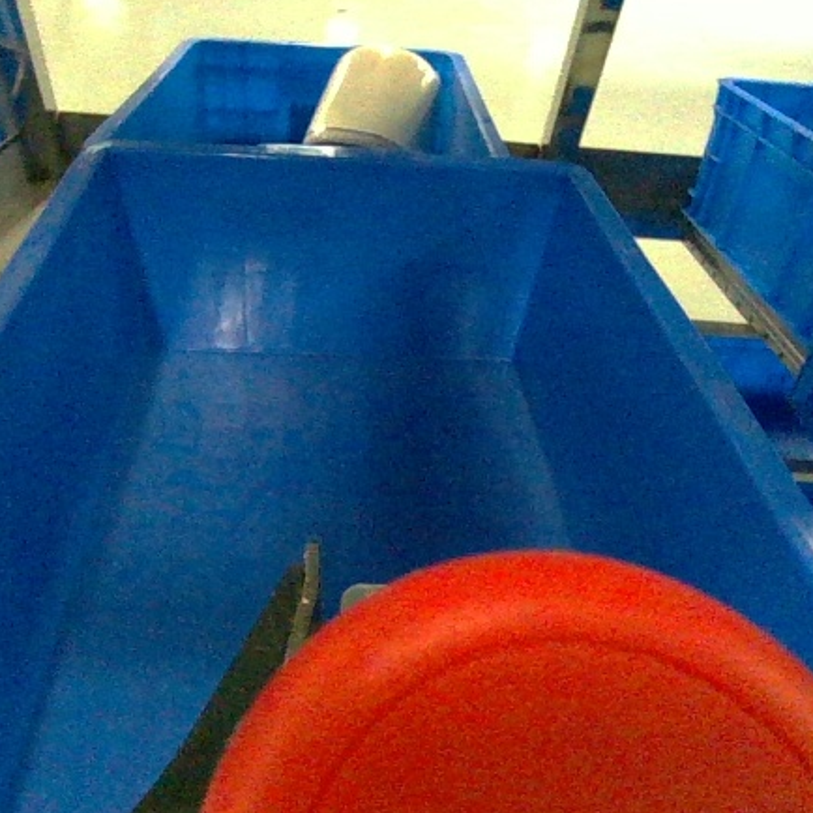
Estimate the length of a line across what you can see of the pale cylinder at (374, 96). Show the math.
True span ≈ 12.2 cm
Opposite edges: (323, 94), (433, 99)
Span in the image = sqrt((433 - 323)^2 + (99 - 94)^2) = 110 px
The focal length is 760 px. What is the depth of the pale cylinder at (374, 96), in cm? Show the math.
Distance from the camera = focal length * true span / span in the image = 760 * 12.2 / 110 = 84.3 cm
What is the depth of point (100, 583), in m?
0.446
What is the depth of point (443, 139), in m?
0.806
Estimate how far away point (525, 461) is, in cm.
54.7
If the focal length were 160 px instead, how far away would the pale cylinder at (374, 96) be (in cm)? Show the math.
Distance from the camera = focal length * true span / span in the image = 160 * 12.2 / 110 = 17.7 cm
